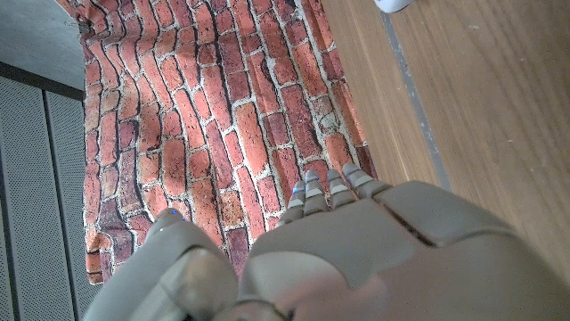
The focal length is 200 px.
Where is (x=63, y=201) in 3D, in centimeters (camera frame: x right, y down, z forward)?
(-115.8, 17.2, 105.8)

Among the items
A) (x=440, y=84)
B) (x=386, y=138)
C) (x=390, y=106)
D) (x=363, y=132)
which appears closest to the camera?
(x=440, y=84)

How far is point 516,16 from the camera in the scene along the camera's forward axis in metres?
0.123

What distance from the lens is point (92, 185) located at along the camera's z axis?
60.7 cm

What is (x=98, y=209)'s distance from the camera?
22.69 inches

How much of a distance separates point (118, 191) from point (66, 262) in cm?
85.7

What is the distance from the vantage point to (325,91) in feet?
1.795

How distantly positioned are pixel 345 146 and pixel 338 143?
0.018 metres

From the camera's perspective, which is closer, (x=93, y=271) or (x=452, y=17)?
(x=452, y=17)

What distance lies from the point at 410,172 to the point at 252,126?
36.9cm

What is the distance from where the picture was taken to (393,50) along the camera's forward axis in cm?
27.1

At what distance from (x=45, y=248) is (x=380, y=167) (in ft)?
5.096

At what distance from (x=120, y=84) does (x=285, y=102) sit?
637 millimetres

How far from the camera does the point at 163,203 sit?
56.5cm

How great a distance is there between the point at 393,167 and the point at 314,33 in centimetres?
43.8

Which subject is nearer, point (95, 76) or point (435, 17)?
point (435, 17)

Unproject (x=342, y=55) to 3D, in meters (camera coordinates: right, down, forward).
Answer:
(0.157, -0.258, 0.506)

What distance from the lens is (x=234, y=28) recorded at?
66.4cm

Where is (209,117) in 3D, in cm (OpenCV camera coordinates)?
(-21.0, -13.2, 58.7)

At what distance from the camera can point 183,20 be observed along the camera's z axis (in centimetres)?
72.5

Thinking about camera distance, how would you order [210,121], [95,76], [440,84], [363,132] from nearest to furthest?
[440,84] → [363,132] → [210,121] → [95,76]

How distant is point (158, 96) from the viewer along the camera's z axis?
67.2 centimetres

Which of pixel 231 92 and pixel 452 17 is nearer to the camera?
pixel 452 17
